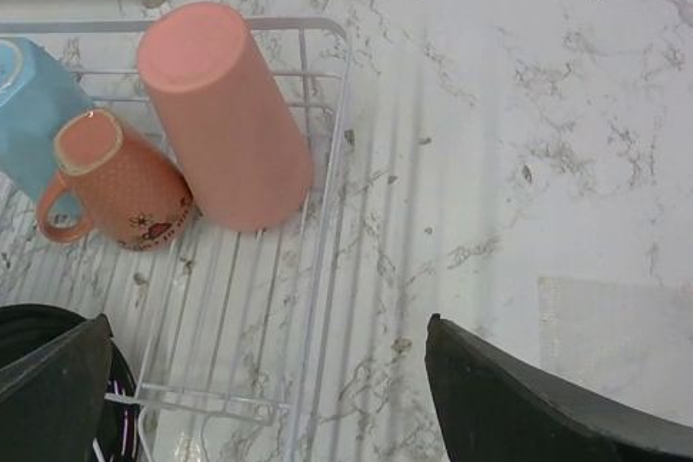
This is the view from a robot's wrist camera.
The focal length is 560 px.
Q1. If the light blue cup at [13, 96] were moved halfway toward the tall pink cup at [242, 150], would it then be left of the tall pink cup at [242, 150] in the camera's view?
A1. Yes.

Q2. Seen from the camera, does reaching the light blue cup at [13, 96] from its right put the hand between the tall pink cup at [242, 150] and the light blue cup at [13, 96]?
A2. Yes.

